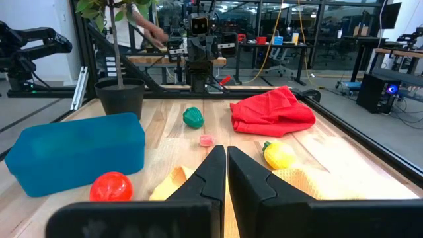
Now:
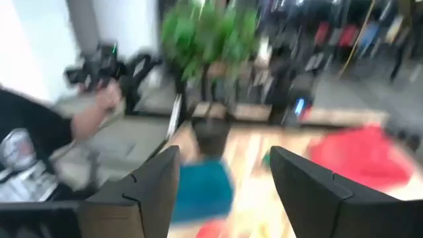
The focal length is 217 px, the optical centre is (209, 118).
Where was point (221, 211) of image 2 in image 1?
[129, 162]
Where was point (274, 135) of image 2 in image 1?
[195, 103]
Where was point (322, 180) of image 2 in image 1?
on the gripper
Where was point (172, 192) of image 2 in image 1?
on the gripper
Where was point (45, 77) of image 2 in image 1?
out of view
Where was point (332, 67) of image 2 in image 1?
[250, 71]
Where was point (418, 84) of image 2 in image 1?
[313, 86]
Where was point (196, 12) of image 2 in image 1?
out of view
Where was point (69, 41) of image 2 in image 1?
out of view
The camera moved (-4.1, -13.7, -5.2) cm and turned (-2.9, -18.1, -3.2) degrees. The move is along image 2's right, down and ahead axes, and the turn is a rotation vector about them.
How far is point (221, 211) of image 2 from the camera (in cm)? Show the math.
Same point in image 1: (129, 162)
Lens distortion: small
Corrected for the turn = (129, 162) rotated by (2.9, 18.1, 3.2) degrees = (199, 146)
Disparity in y = 146 - 211 = -65 px
Pixels from centre = 146 - 118 = 28 px
Depth = (focal length × move down - pixels from centre × move ahead) / disparity = (217 × (-13.7) - 28 × (-5.2)) / (-65) = (-2972.9 - (-145.6)) / (-65) = -2827.3 / (-65) = 43.5 cm
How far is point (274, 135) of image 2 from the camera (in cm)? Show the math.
Same point in image 1: (195, 103)
Lens distortion: small
Corrected for the turn = (195, 103) rotated by (2.9, 18.1, 3.2) degrees = (266, 92)
Disparity in y = 92 - 135 = -43 px
Pixels from centre = 92 - 118 = -26 px
Depth = (focal length × move down - pixels from centre × move ahead) / disparity = (217 × (-13.7) - (-26) × (-5.2)) / (-43) = (-2972.9 - 135.2) / (-43) = -3108.1 / (-43) = 72.3 cm
